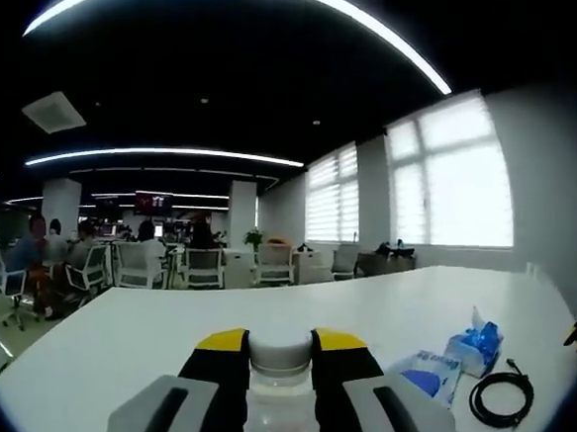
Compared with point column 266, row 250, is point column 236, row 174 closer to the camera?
No

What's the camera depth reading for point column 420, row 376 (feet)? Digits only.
0.7

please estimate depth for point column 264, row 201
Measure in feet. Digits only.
19.5

